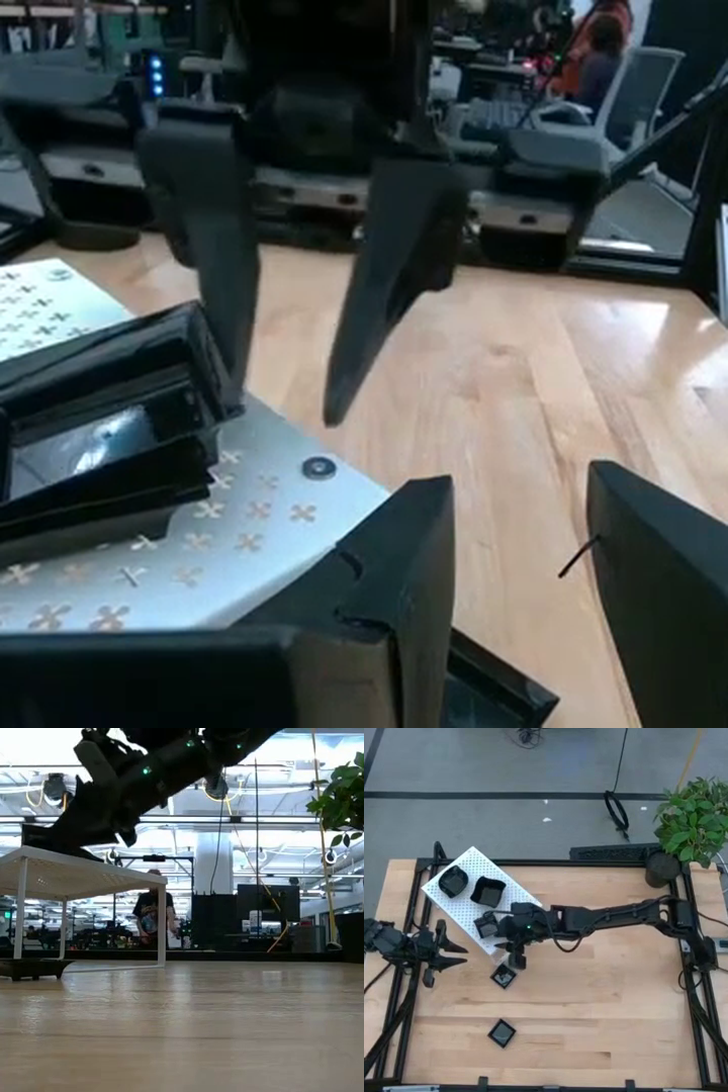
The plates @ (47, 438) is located 117 mm from the end effector's fingertips.
